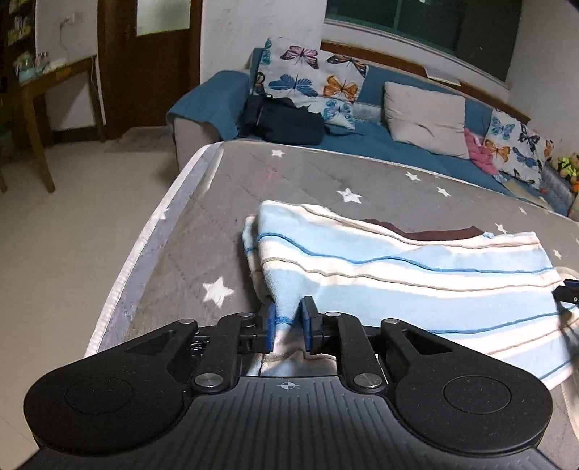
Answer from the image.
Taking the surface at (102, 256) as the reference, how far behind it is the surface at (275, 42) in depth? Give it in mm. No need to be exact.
About 217 millimeters
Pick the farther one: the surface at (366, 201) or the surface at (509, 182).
The surface at (509, 182)
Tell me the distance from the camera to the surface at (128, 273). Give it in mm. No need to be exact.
About 200 millimeters
